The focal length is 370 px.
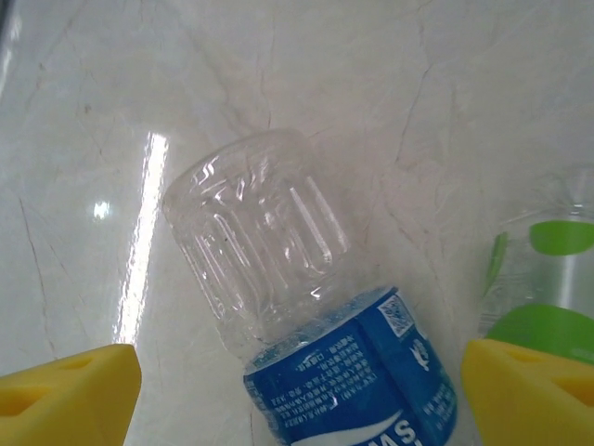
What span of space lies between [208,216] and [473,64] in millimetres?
162

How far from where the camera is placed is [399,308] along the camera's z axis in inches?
4.81

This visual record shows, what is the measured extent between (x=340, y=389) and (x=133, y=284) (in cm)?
11.3

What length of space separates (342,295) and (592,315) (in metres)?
0.09

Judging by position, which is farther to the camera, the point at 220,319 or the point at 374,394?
the point at 220,319

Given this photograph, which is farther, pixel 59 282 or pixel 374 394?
pixel 59 282

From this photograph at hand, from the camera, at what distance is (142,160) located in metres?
0.18

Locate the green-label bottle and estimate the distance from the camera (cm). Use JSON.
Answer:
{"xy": [543, 280], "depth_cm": 12.5}

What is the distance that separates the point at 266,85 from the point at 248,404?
0.16 meters

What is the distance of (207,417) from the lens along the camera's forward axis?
162mm

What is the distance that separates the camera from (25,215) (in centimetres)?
18.0

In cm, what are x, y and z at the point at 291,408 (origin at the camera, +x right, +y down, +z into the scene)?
(0.0, 5.7, 11.2)

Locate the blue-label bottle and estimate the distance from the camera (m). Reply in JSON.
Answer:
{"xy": [325, 373], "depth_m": 0.109}

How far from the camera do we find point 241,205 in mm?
180

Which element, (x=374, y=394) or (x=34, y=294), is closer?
(x=374, y=394)

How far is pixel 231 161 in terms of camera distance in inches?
7.27

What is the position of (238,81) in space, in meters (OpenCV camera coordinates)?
(-0.028, -0.076, 0.193)

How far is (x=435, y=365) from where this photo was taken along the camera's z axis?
12.0 centimetres

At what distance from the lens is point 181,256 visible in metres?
0.18
